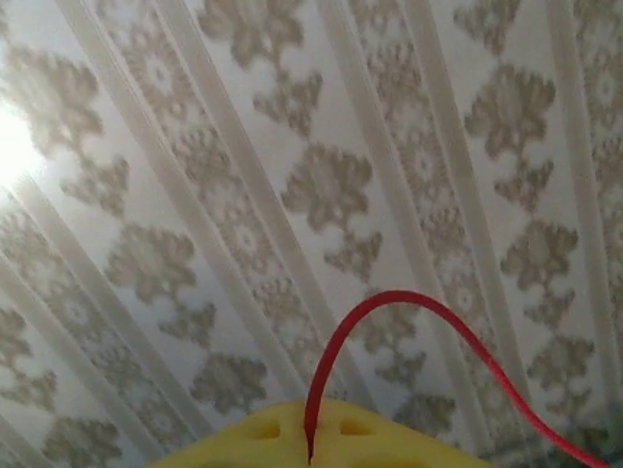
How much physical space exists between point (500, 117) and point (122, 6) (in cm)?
26.3

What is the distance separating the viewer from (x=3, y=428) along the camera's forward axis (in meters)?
0.470

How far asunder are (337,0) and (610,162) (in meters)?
0.251

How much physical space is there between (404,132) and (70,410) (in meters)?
0.353

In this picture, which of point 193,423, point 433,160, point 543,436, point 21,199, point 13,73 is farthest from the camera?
point 543,436

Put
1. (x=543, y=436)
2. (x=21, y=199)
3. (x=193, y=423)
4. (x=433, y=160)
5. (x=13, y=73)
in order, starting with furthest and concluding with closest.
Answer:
(x=543, y=436) → (x=193, y=423) → (x=433, y=160) → (x=21, y=199) → (x=13, y=73)

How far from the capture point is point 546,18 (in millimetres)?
374

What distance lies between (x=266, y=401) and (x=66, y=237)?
22.6 cm

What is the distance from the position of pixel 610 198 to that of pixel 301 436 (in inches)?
17.83

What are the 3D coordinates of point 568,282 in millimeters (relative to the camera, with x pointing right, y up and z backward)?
(223, -42, -495)

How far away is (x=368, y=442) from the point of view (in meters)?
0.077

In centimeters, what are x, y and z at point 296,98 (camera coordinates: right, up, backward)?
(-1.0, 9.0, -37.3)

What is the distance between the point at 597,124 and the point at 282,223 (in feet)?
0.806

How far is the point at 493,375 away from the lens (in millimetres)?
536

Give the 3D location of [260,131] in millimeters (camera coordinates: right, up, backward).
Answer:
(-34, 69, -380)

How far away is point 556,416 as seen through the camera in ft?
1.914

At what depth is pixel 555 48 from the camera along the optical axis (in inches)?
15.17

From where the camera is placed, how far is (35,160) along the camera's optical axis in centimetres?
36.3

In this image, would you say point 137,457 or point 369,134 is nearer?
point 369,134

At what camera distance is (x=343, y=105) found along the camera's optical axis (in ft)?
1.249

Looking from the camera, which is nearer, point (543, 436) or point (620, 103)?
point (620, 103)

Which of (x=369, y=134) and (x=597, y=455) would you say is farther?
(x=597, y=455)

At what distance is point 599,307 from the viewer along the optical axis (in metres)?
0.517
